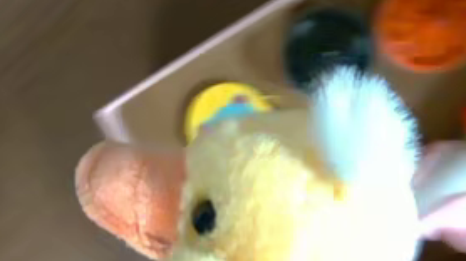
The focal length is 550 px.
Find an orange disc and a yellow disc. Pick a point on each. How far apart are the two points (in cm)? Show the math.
Orange disc: pixel (428, 17), depth ≈ 28.7 cm
Yellow disc: pixel (223, 96), depth ≈ 32.3 cm
Gap across the image ≈ 11.4 cm
Depth gap = 32.3 - 28.7 = 3.6 cm
Straight-line distance = √(gap across the image² + depth gap²) = √(11.4² + 3.6²) = 12.0 cm
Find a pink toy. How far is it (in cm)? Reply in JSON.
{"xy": [465, 183], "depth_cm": 27.7}
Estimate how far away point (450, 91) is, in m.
0.313
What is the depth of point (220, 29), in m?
0.326
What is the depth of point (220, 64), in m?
0.326
